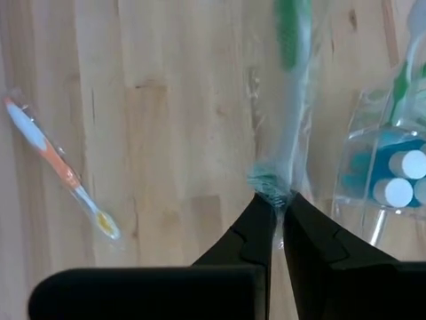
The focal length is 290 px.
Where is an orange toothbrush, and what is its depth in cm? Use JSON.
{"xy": [61, 169], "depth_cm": 29.5}
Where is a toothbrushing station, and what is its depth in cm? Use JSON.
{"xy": [397, 192], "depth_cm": 22.0}
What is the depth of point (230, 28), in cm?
31.7
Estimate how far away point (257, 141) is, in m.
0.312
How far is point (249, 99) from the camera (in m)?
0.314
